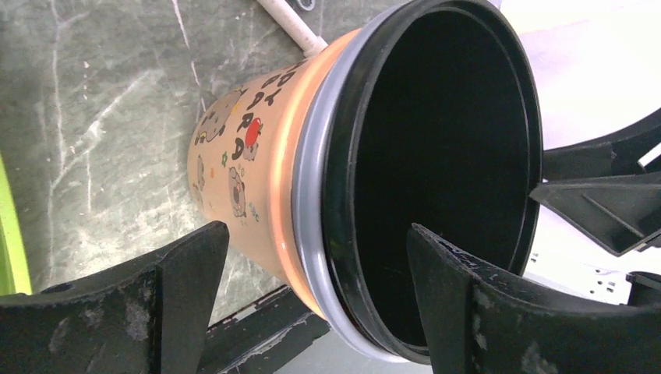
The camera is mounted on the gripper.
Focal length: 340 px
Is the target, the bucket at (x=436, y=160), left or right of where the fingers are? right
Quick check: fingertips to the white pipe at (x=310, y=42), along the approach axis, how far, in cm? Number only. 35.2
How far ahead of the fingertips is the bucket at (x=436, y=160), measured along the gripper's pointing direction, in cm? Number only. 15.3
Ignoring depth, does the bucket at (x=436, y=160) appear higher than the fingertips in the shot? yes
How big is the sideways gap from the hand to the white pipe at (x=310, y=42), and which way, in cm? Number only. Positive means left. 2.3
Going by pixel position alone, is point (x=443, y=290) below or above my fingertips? below
